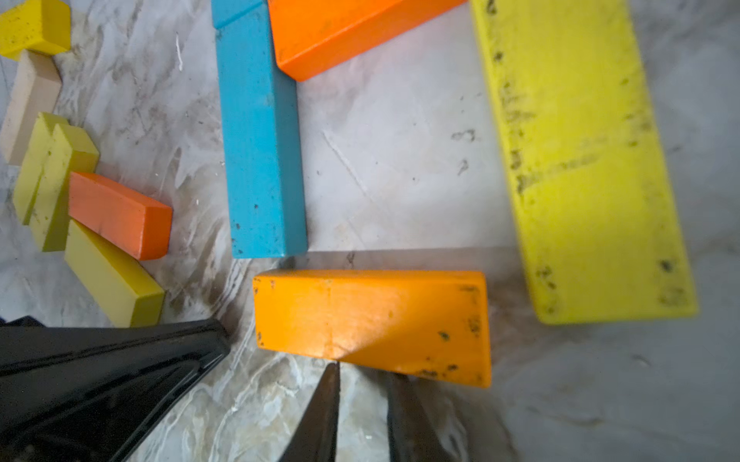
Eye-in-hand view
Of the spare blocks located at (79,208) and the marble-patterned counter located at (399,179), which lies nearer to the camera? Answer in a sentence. Comparing the spare blocks located at (79,208) with the marble-patterned counter located at (399,179), the nearer to the camera is the marble-patterned counter.
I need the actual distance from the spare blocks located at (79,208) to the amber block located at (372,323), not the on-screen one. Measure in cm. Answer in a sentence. In the real scene, the spare blocks located at (79,208) and the amber block located at (372,323) are separated by 20.7 centimetres, point to point.
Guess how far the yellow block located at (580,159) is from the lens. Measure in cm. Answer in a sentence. In camera coordinates, the yellow block located at (580,159) has a depth of 6.0 centimetres.
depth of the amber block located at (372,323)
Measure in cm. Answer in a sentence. The amber block located at (372,323) has a depth from the camera of 8.3 centimetres.
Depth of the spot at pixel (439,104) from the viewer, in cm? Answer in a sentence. The range from the camera to the spot at pixel (439,104) is 8.6 centimetres.
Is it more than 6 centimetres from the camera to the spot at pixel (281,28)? yes
